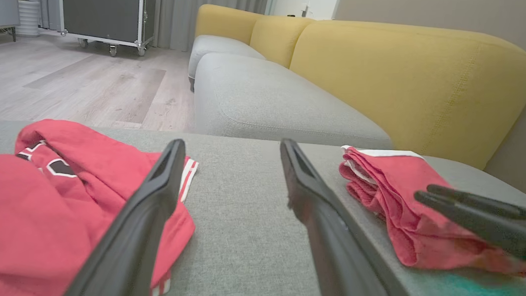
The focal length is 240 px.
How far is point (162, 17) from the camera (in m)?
3.29
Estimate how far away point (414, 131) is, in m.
0.72
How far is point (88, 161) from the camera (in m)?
0.23
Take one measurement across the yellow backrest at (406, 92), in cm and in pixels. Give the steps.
Real size ~ 40.5 cm
Opposite edges: (394, 145), (422, 27)
Apparent size = sqrt((422 - 394)**2 + (145 - 27)**2) = 121 px
